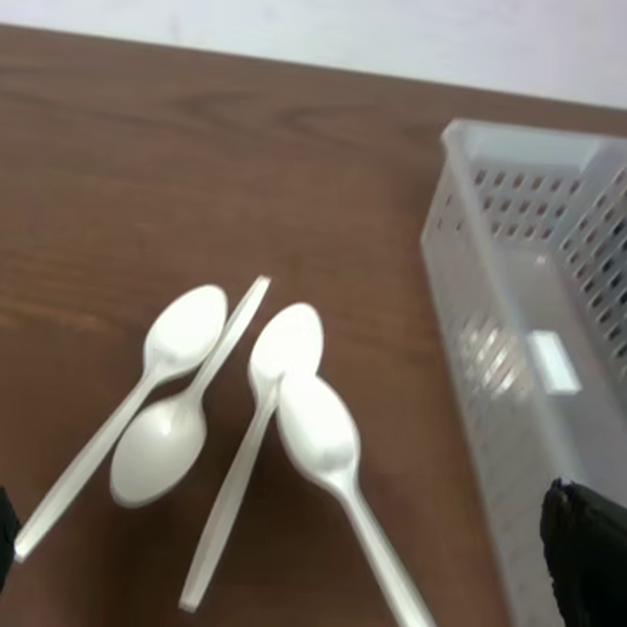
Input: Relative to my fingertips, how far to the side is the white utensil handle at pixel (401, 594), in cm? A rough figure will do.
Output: 6 to the right
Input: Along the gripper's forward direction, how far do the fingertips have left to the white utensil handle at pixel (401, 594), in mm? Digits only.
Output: 102
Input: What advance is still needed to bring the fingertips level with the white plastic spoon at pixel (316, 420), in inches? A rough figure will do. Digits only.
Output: 7
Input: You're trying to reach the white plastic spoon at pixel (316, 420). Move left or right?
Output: right
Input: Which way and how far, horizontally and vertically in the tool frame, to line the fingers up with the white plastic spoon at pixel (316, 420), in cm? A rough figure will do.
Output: 2 to the right, then 11 down
